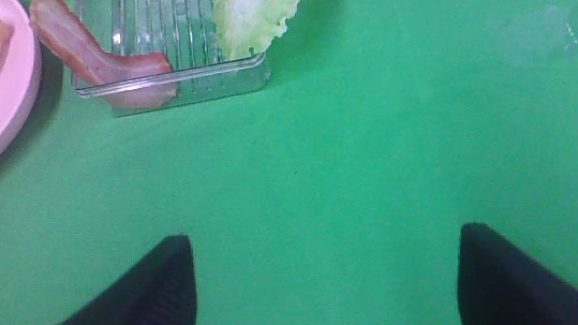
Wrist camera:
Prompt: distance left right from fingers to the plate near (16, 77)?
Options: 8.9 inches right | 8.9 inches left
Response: 8.9 inches left

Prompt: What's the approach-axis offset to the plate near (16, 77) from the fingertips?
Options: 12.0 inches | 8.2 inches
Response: 12.0 inches

